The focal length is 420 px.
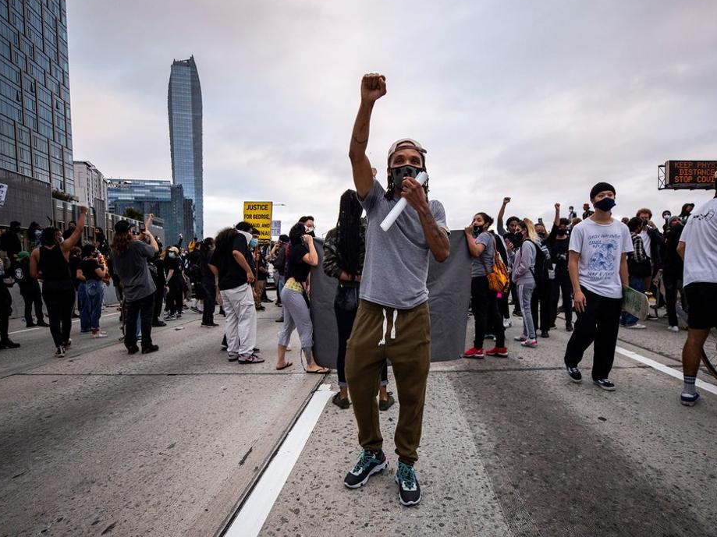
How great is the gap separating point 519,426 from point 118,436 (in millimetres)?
3371

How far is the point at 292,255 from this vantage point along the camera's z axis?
17.2ft

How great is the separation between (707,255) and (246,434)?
173 inches

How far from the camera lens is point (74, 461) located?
3.11 meters

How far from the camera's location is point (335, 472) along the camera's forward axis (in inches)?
110

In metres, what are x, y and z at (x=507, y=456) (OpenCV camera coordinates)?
(1.07, 1.35, 2.97)

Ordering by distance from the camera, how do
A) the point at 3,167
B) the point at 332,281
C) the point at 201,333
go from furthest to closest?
the point at 3,167 > the point at 201,333 > the point at 332,281

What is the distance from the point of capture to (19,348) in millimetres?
7714

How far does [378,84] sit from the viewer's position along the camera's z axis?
2145 mm

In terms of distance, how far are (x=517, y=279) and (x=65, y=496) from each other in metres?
6.52

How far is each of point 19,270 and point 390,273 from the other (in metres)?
11.4

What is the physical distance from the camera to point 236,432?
3542mm

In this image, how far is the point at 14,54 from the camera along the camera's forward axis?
50607 mm

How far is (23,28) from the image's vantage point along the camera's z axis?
53.4m

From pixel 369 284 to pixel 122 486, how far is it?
2.06m

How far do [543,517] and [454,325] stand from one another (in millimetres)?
2178

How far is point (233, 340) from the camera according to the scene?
6.48 m

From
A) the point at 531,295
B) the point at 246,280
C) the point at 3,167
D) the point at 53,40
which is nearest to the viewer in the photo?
the point at 246,280

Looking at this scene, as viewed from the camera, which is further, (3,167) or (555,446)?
(3,167)

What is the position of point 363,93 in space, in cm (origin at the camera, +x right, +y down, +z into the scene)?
(2, -87, 210)

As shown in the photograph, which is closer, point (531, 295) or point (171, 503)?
point (171, 503)

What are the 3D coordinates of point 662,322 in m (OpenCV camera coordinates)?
(6.48, 1.15, 8.86)

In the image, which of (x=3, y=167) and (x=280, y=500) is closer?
(x=280, y=500)
